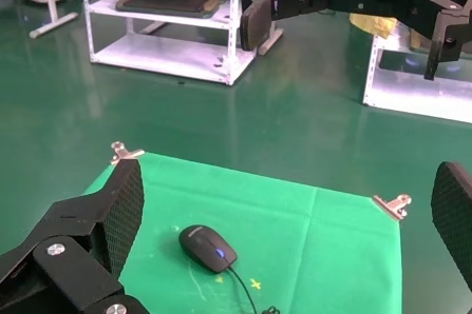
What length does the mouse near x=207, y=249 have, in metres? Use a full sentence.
Lengthwise, the mouse near x=207, y=249 comes in at around 0.093 metres.

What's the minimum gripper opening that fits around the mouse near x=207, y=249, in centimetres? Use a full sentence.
The physical width of the mouse near x=207, y=249 comes out to 5.3 centimetres.

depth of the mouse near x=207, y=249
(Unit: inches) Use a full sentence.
Relative to the camera, the mouse near x=207, y=249 sits at a depth of 27.8 inches.

